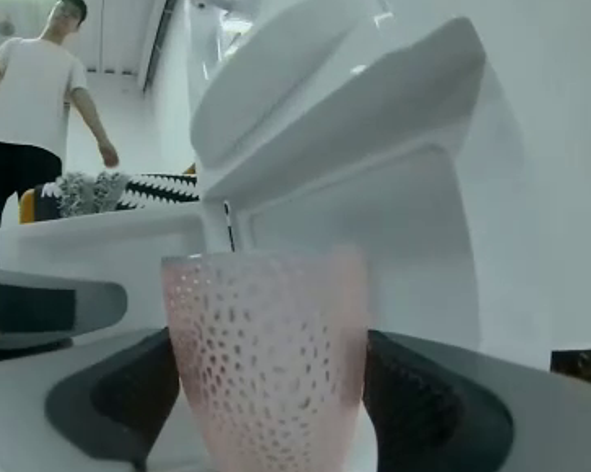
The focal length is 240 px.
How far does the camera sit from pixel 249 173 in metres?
0.214

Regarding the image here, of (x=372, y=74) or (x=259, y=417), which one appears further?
(x=372, y=74)

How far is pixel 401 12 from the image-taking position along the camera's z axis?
0.259 ft

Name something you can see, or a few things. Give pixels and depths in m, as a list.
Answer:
- pink dimpled plastic cup (266, 376): 0.068 m

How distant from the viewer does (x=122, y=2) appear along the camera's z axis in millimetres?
1442

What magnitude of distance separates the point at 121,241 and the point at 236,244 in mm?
153

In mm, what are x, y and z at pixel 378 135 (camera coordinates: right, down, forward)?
(52, -61, 141)

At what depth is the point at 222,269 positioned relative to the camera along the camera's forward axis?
2.63 inches

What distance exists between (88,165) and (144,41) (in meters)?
1.617

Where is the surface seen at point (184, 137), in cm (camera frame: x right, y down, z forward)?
(-75.1, -66.4, 148.9)

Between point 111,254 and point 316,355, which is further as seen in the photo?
point 111,254

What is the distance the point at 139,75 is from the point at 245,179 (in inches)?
138.51

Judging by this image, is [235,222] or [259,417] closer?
[259,417]

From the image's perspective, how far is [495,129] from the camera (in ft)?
0.310

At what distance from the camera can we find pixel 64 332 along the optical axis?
0.091 metres

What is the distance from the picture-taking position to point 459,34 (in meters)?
0.074

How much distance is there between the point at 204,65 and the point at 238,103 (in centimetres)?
21.1

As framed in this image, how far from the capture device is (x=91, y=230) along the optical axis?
0.239 m
